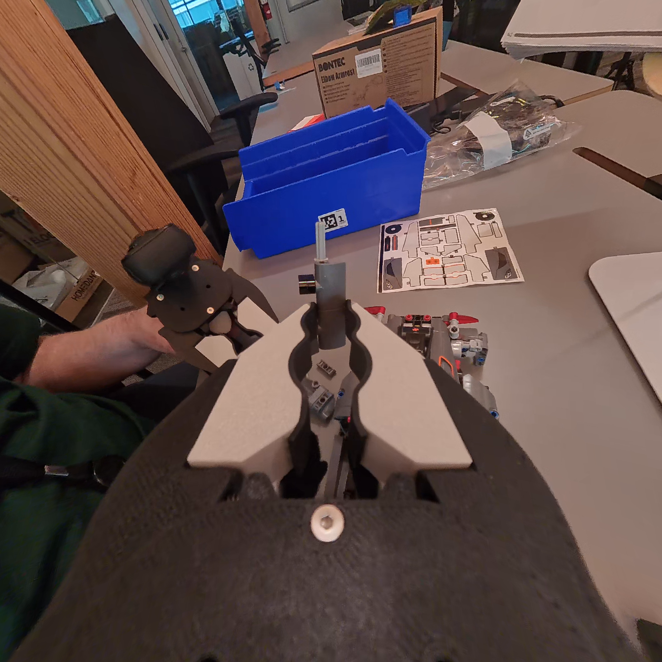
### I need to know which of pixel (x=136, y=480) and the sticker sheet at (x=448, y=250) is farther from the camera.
sticker sheet at (x=448, y=250)

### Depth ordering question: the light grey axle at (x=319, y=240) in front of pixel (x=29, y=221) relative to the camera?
yep

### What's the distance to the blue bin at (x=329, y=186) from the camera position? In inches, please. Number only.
14.5

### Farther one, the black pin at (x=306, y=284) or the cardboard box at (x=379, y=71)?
cardboard box

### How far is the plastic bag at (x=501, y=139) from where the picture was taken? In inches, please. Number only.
16.2

